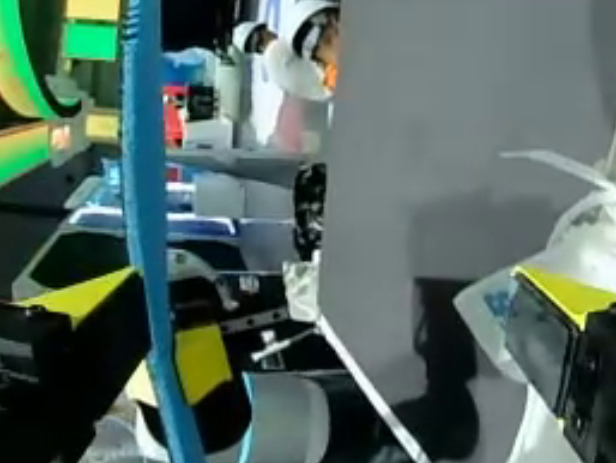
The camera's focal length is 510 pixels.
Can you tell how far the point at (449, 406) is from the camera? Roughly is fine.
approximately 56 cm
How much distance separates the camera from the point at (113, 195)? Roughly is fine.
approximately 688 cm
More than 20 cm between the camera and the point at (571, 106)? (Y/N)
Y
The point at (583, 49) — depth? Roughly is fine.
approximately 34 cm
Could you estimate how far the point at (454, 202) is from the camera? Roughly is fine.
approximately 56 cm
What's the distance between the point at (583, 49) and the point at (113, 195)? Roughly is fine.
approximately 719 cm
